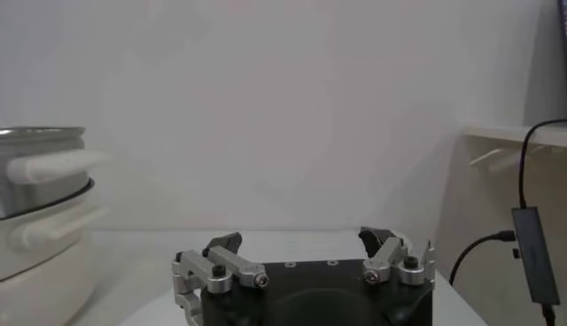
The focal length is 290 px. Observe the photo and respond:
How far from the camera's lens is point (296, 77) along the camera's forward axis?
0.551 m

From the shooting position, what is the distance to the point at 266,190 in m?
0.592

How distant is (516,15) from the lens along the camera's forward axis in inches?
21.60

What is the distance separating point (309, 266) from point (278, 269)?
0.69 inches

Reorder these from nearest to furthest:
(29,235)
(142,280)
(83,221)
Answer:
(29,235)
(83,221)
(142,280)

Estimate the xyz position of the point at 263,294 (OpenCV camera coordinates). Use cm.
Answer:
(-1.1, 6.1, 14.0)

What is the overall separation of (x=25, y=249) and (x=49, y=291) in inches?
2.38

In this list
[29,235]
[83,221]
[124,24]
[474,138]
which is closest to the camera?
[29,235]

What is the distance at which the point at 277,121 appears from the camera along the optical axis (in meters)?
0.566

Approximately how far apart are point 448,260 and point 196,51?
0.669 m

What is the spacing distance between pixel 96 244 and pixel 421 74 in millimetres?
691

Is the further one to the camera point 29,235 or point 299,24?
point 299,24

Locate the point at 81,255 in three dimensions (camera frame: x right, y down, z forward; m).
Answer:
(-0.245, 0.107, 0.349)

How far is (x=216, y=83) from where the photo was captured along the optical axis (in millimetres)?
548

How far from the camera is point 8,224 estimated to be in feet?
0.849

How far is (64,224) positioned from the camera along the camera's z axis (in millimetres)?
287

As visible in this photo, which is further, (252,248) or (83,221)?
(252,248)

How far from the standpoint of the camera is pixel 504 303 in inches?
21.31

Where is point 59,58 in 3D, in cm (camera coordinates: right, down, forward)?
(-41.6, -19.9, 53.4)

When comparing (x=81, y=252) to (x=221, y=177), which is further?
(x=221, y=177)

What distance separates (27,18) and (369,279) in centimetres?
70.5

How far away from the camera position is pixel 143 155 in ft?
1.874

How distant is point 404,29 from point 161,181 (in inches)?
21.55
